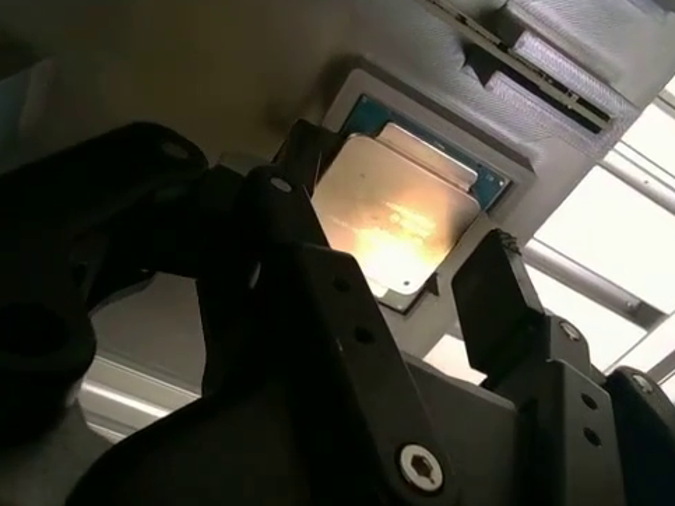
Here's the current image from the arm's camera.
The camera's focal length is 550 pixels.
Query: Let me know the depth of the point at (569, 193). Roughly is fine.
Result: 0.16 meters.
Query: Measured from the camera, is the point at (41, 133) farther than the point at (56, 253)?
Result: Yes.
Query: the point at (617, 467) further than 0.2 meters from cam
Result: No.
Query: Tell me how far into the scene the point at (527, 44) sits, measured from the camera. Roughly is fine.
Result: 0.11 meters.
Query: what is distance between the point at (77, 176) and the point at (41, 133)
Roughly is fine.
Result: 0.08 meters.
